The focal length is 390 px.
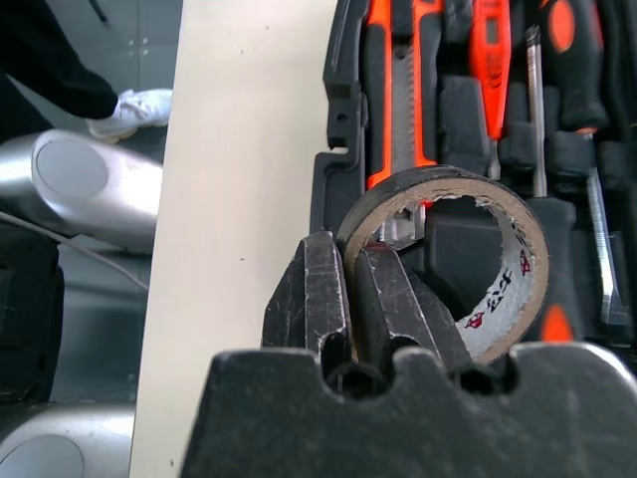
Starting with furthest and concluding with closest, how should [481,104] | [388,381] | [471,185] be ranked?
[481,104]
[471,185]
[388,381]

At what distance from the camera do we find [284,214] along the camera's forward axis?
0.184 metres

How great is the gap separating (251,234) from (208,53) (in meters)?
0.109

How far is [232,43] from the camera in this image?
0.711 feet

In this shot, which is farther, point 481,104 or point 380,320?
point 481,104

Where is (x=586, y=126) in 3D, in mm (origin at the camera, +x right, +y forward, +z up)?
(122, 175, 49)

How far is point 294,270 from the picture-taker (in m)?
0.084

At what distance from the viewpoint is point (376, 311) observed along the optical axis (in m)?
0.070

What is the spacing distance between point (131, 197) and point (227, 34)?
0.195 m

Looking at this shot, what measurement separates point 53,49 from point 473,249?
3.373 feet

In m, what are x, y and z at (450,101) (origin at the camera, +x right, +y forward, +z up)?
(0.063, 0.181, 0.062)

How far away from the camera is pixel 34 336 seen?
0.294 m

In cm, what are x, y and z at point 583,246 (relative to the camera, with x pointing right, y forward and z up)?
(10.8, 15.7, -0.4)

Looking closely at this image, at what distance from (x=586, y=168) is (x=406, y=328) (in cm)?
15.1

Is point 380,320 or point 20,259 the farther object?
point 20,259

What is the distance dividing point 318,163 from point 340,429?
0.127 meters

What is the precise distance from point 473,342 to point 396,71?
12.9 cm

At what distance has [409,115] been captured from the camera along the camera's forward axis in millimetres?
178

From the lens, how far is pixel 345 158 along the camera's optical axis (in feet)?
0.540

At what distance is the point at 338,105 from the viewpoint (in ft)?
0.570

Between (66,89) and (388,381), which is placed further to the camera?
(66,89)

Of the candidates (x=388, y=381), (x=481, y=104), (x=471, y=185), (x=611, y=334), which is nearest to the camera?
(x=388, y=381)

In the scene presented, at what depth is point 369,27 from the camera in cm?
19.4
